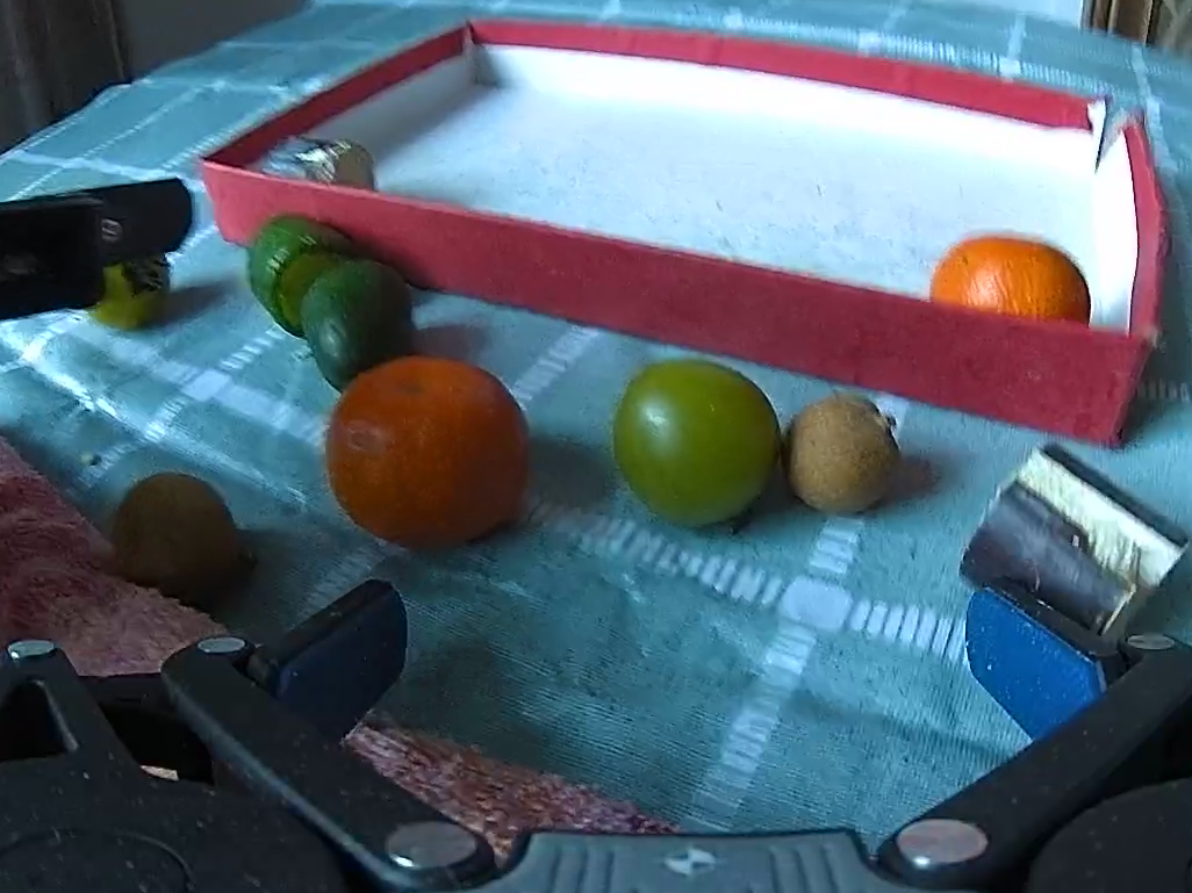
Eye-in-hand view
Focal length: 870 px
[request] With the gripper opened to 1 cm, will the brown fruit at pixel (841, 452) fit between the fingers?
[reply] Nope
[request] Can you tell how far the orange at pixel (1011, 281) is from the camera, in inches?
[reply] Around 8.0 in.
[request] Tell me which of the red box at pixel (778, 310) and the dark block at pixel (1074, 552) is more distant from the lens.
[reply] The farther one is the red box.
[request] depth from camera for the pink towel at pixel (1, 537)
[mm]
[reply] About 152 mm.
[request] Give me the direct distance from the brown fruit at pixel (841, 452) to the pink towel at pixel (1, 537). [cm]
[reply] That's roughly 19.3 cm.
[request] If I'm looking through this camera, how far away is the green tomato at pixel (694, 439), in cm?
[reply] About 17.1 cm from the camera.
